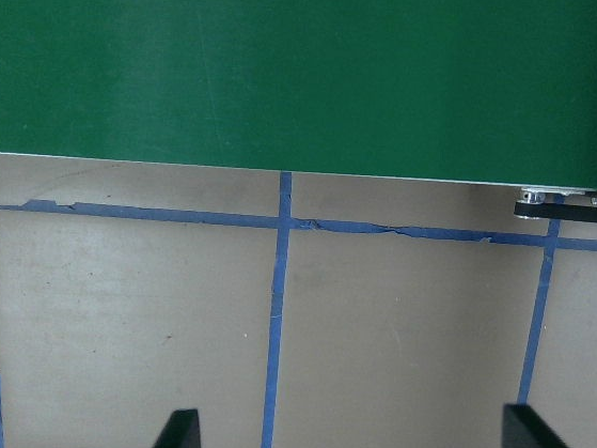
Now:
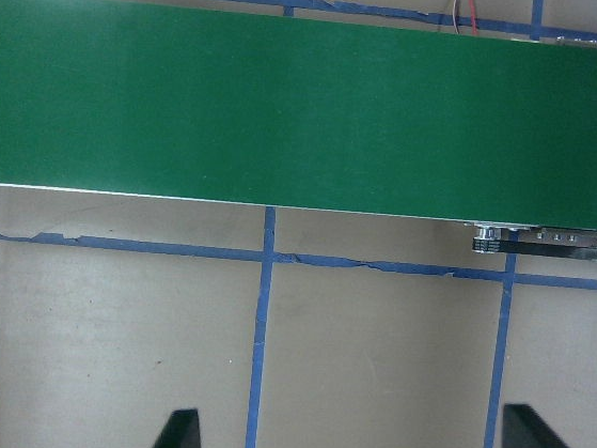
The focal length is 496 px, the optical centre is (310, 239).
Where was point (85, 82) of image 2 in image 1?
[66, 26]
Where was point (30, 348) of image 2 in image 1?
[30, 323]
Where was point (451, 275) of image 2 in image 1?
[487, 240]
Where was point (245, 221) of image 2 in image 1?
[258, 185]
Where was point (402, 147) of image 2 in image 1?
[441, 99]
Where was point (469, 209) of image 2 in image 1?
[517, 172]
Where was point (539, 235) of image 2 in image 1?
[595, 200]
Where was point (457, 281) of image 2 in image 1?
[494, 247]
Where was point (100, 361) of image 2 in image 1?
[106, 337]
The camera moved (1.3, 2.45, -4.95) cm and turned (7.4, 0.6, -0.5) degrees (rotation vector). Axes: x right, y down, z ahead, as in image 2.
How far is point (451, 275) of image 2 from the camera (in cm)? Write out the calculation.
Match in image 1: (487, 240)
Lens distortion: small
With the camera's turn undone = (487, 240) rotated by (-7.4, -0.6, 0.5) degrees = (482, 306)
Shift in x = 482 - 451 = 31 px
Pixels from centre = 482 - 310 = 172 px
Depth = (focal length · move right - pixels from centre · move ahead) / shift = (496 · 1.3 - 172 · (-4.95)) / 31 = (644.8 - (-851.4)) / 31 = 1496.2 / 31 = 48.3 cm
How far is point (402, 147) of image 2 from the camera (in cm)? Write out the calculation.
Match in image 1: (441, 99)
Lens distortion: small
With the camera's turn undone = (441, 99) rotated by (-7.4, -0.6, 0.5) degrees = (433, 167)
Shift in x = 433 - 402 = 31 px
Pixels from centre = 433 - 310 = 123 px
Depth = (focal length · move right - pixels from centre · move ahead) / shift = (496 · 1.3 - 123 · (-4.95)) / 31 = (644.8 - (-608.85)) / 31 = 1253.65 / 31 = 40.4 cm
